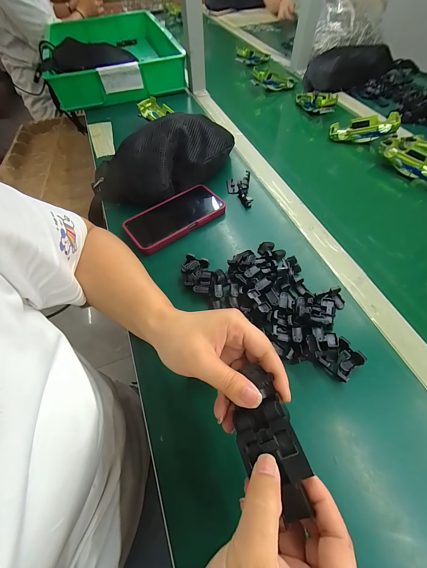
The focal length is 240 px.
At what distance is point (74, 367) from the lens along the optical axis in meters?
0.237

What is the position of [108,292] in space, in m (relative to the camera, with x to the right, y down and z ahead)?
(-0.117, 0.009, 0.273)

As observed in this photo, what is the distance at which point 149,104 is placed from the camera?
1.905 ft

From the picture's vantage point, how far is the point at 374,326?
1.013 ft

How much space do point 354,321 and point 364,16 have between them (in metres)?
0.891

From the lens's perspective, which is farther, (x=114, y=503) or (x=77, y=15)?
(x=77, y=15)

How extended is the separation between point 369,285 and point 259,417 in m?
0.255

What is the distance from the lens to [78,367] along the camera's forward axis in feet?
0.793

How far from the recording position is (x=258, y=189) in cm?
46.3

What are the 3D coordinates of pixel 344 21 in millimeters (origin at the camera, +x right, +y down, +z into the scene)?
(366, -733, 681)

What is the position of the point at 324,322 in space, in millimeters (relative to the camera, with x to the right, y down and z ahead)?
(131, 46, 288)

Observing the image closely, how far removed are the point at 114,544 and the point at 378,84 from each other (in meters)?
1.014

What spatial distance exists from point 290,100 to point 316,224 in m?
0.547

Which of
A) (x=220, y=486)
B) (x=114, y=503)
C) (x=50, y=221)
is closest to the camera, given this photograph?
(x=220, y=486)

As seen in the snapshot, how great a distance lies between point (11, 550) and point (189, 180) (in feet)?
1.543

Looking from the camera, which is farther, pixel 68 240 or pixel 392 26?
pixel 392 26

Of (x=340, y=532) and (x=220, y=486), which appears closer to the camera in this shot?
(x=340, y=532)

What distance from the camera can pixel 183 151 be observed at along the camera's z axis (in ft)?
1.384

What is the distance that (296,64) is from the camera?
33.44 inches

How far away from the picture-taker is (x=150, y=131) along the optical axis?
0.421 m

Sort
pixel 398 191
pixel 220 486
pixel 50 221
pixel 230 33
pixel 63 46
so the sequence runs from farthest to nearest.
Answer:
1. pixel 230 33
2. pixel 63 46
3. pixel 398 191
4. pixel 50 221
5. pixel 220 486

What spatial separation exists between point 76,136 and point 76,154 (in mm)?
93

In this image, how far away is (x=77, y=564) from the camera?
0.252m
